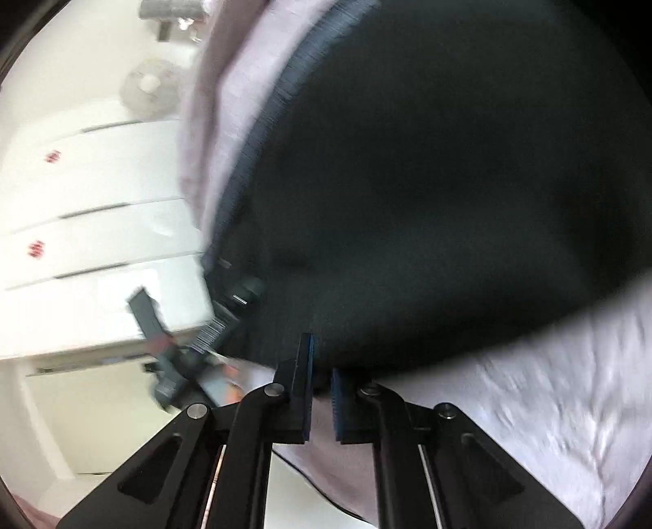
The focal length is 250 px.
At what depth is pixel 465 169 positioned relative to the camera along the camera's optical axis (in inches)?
2.95

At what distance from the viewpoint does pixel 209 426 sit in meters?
0.064

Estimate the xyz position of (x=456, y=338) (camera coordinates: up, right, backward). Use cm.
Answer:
(-2.6, 5.2, -8.7)

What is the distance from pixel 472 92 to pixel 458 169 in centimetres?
3.2

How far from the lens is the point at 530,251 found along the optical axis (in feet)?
0.201

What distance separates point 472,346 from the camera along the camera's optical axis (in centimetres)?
8.3

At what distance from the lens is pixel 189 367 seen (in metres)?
0.236

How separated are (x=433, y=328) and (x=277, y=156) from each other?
15.2 centimetres

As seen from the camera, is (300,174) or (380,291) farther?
(300,174)

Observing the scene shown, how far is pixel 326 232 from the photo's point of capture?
13.9 centimetres

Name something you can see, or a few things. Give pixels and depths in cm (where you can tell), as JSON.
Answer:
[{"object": "pants", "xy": [448, 183], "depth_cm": 8.2}, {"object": "bedspread", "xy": [530, 387]}]

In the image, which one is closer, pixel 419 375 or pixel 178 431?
pixel 178 431

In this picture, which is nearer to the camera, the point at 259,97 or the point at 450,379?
the point at 450,379

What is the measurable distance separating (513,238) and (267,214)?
0.171 metres

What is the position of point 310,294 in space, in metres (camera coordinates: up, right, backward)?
(-0.014, -0.009, -0.160)

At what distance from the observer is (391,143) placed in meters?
0.096

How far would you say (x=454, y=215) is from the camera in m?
0.082

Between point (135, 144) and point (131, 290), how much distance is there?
38.42 inches
